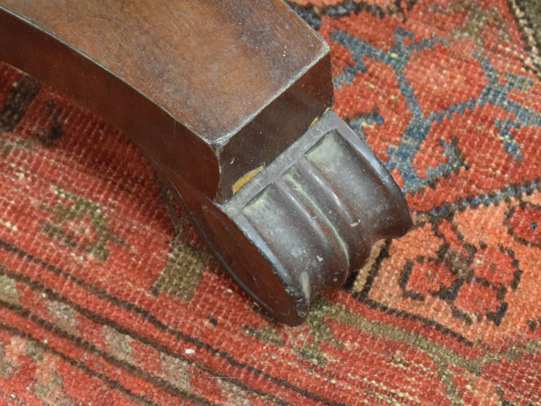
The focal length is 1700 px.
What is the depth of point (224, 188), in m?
0.575
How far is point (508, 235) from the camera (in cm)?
63.5
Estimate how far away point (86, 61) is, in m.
0.574
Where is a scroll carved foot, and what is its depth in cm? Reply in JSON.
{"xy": [302, 219], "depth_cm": 58.4}
